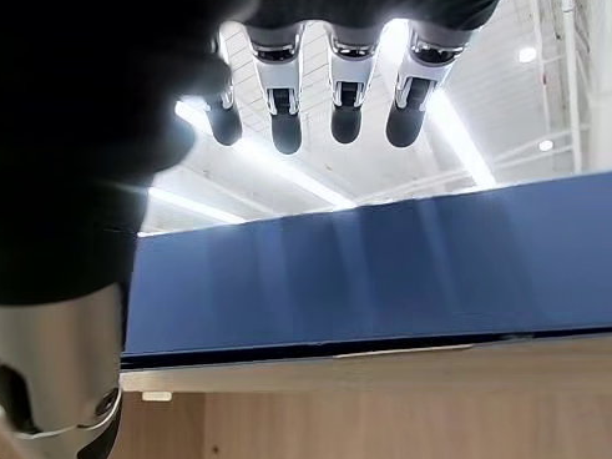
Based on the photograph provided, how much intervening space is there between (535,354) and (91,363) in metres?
0.09

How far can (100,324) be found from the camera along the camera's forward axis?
0.212 feet

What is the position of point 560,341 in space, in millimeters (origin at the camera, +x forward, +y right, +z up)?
(81, 50, -22)

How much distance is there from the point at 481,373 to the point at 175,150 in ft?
0.30

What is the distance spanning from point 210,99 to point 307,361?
3.68 inches

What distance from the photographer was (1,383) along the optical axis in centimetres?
6.2

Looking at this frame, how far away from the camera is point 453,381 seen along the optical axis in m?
0.12

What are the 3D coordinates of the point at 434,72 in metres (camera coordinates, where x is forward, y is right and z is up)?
(0.153, 0.048, 0.058)

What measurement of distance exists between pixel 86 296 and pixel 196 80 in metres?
0.04

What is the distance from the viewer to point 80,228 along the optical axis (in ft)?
0.17

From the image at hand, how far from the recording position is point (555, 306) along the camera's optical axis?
0.08 meters

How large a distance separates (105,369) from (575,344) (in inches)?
3.60

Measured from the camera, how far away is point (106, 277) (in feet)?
0.20

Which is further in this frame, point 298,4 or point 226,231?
point 226,231

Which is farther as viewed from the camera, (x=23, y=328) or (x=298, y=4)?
(x=298, y=4)

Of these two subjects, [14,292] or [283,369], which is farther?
[283,369]

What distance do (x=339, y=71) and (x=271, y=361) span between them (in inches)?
4.31

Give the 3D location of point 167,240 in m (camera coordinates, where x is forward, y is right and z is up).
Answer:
(0.123, -0.044, -0.004)

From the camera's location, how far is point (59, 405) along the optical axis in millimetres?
69

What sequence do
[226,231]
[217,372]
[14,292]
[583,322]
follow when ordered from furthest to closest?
[217,372], [226,231], [583,322], [14,292]

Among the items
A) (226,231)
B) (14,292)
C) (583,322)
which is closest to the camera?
(14,292)

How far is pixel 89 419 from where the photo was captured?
2.99 inches

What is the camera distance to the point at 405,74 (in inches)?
6.17
